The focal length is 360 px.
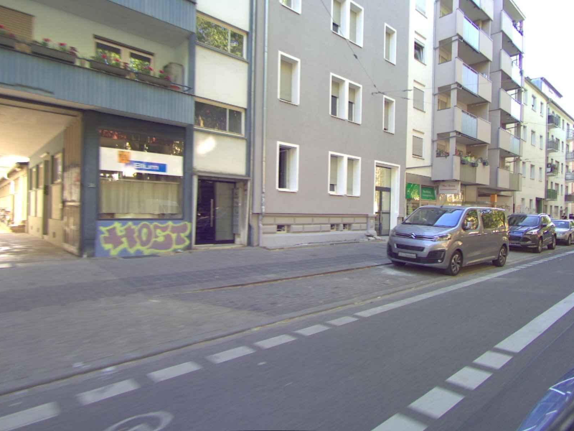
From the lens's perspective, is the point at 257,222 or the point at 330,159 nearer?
the point at 257,222

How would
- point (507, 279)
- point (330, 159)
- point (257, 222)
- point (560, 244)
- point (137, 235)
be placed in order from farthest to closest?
point (560, 244) → point (330, 159) → point (257, 222) → point (137, 235) → point (507, 279)

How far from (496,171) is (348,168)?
15.8 meters

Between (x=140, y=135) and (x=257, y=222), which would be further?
(x=257, y=222)

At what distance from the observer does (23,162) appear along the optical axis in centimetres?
1771

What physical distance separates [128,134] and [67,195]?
2.49m

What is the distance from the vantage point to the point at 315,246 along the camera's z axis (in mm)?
13472

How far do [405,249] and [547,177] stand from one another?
3991 cm

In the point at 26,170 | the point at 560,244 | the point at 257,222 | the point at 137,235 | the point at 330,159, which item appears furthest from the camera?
the point at 560,244

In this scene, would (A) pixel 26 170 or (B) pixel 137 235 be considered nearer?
(B) pixel 137 235

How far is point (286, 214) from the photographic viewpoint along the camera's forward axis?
1399cm

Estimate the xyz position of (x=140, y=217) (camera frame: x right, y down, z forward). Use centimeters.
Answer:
(-427, 6, 1022)

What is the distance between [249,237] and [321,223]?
12.7 feet

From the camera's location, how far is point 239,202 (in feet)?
41.7

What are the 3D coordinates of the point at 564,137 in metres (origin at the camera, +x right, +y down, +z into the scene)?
(35.32, -9.62, 46.52)

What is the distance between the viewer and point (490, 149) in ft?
88.8

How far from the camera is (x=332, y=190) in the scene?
1630 cm

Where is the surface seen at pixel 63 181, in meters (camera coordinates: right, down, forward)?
(-6.85, -0.98, 10.64)

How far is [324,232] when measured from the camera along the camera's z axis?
50.8 feet

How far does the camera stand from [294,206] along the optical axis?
14.1 meters

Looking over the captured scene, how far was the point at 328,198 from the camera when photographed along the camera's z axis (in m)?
15.5

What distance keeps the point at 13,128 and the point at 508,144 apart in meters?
30.3

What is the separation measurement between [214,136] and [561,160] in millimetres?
50323
